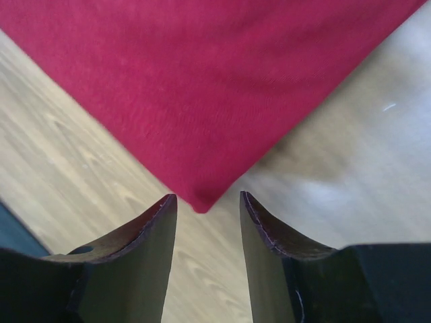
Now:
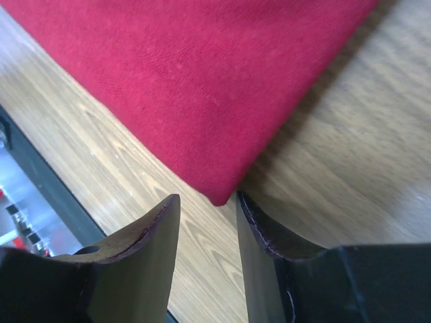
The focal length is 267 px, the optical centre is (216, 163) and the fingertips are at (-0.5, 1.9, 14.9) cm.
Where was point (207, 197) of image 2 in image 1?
[190, 205]
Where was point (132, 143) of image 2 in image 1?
[109, 156]
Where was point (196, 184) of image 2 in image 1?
[184, 191]
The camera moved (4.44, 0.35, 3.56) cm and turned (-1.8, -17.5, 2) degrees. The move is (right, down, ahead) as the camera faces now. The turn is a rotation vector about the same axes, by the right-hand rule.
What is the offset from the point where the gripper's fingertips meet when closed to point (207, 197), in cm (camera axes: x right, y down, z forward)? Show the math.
Same point in image 1: (190, 205)
Lens distortion: small
Corrected for the turn = (190, 205) rotated by (1.8, 17.5, -2) degrees = (274, 197)
Disparity in x = 274 - 207 = 67 px
Pixels from centre = 274 - 216 = 58 px
Depth = (focal length * move right - pixels from centre * move ahead) / disparity = (267 * 4.44 - 58 * 3.56) / 67 = (1185.48 - 206.48) / 67 = 979 / 67 = 14.6 cm
Right of the camera = (x - centre x) * depth / focal length = (207 - 216) * 14.6 / 267 = -0.5 cm
Down from the camera = (y - centre y) * depth / focal length = (197 - 163) * 14.6 / 267 = 1.9 cm
From the fingertips = (right, down, depth) - fingertips = (-0.5, 1.9, 14.6) - (-0.5, 1.9, 14.9) = (0.0, 0.0, -0.3) cm
Between the fingers? yes
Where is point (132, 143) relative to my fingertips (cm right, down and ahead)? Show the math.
Same point in image 1: (109, 156)
Lens distortion: small
Corrected for the turn = (109, 156) rotated by (1.8, 17.5, -2) degrees = (195, 150)
Disparity in x = 195 - 132 = 63 px
Pixels from centre = 195 - 216 = -21 px
Depth = (focal length * move right - pixels from centre * move ahead) / disparity = (267 * 4.44 - (-21) * 3.56) / 63 = (1185.48 - (-74.76)) / 63 = 1260.24 / 63 = 20.0 cm
Right of the camera = (x - centre x) * depth / focal length = (132 - 216) * 20.0 / 267 = -6.3 cm
Down from the camera = (y - centre y) * depth / focal length = (143 - 163) * 20.0 / 267 = -1.5 cm
From the fingertips = (right, down, depth) - fingertips = (-6.3, -1.5, 20.0) - (-0.5, 1.9, 14.9) = (-5.8, -3.4, 5.1) cm
Between the fingers? no
